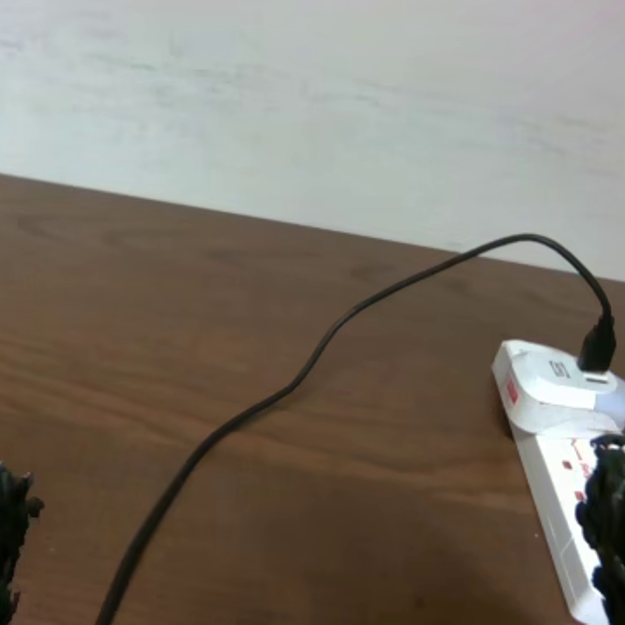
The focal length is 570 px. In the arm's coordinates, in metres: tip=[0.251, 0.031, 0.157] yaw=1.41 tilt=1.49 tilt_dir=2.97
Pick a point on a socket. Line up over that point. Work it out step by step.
Socket: at (556, 450)
Spot straight below the gripper: below the picture
Error right in the picture ≈ 0.165 m
Error up in the picture ≈ 0.172 m
Picture right, in the arm's axes = (cos(yaw), sin(yaw)) = (cos(1.41), sin(1.41)) = (0.160, 0.987)
Picture up, in the arm's axes = (-sin(yaw), cos(yaw)) = (-0.987, 0.160)
Move = error right × picture right + error up × picture up = 0.165 × (0.160, 0.987) + 0.172 × (-0.987, 0.160) = (-0.143, 0.190) m
Target = tip + move = (0.251, 0.031) + (-0.143, 0.190) = (0.108, 0.221) m
Length of the move = √((-0.143)² + 0.190²) = 0.238 m
Lined up to begin with (within 0.02 m)? 0.238 ≥ 0.02, so no
